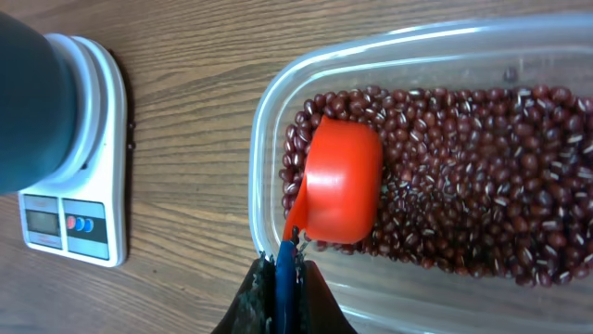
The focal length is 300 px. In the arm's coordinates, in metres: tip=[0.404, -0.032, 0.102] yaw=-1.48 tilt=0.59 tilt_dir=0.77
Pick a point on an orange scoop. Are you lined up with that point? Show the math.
Orange scoop: pixel (342, 181)
Spot straight below the gripper: (337, 241)
Gap right in the image ≈ 0.004 m
Gap up in the image ≈ 0.029 m
Image right, in the arm's axes = (cos(yaw), sin(yaw)) = (cos(-1.48), sin(-1.48)) = (0.091, -0.996)
Image up, in the arm's axes = (-sin(yaw), cos(yaw)) = (0.996, 0.091)
Move = gap right × image right + gap up × image up = 0.004 × (0.091, -0.996) + 0.029 × (0.996, 0.091) = (0.029, -0.001) m
Goal = tip + move = (0.404, -0.032) + (0.029, -0.001) = (0.433, -0.033) m
Distance to move = √(0.029² + (-0.001)²) = 0.029 m
Lined up (within 0.02 m)? 0.029 ≥ 0.02, so no
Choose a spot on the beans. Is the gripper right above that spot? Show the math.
Beans: pixel (482, 186)
Spot straight below the gripper: (337, 241)
Gap right in the image ≈ 0.064 m
Gap up in the image ≈ 0.026 m
Image right, in the arm's axes = (cos(yaw), sin(yaw)) = (cos(-1.48), sin(-1.48)) = (0.091, -0.996)
Image up, in the arm's axes = (-sin(yaw), cos(yaw)) = (0.996, 0.091)
Move = gap right × image right + gap up × image up = 0.064 × (0.091, -0.996) + 0.026 × (0.996, 0.091) = (0.032, -0.061) m
Goal = tip + move = (0.404, -0.032) + (0.032, -0.061) = (0.436, -0.093) m
Distance to move = √(0.032² + (-0.061)²) = 0.069 m
Lined up (within 0.02 m)? 0.069 ≥ 0.02, so no
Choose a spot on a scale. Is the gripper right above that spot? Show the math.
Scale: pixel (94, 139)
Spot straight below the gripper: (337, 241)
Gap right in the image ≈ -0.230 m
Gap up in the image ≈ 0.060 m
Image right, in the arm's axes = (cos(yaw), sin(yaw)) = (cos(-1.48), sin(-1.48)) = (0.091, -0.996)
Image up, in the arm's axes = (-sin(yaw), cos(yaw)) = (0.996, 0.091)
Move = gap right × image right + gap up × image up = -0.230 × (0.091, -0.996) + 0.060 × (0.996, 0.091) = (0.039, 0.235) m
Goal = tip + move = (0.404, -0.032) + (0.039, 0.235) = (0.443, 0.203) m
Distance to move = √(0.039² + 0.235²) = 0.238 m
Lined up (within 0.02 m)? 0.238 ≥ 0.02, so no
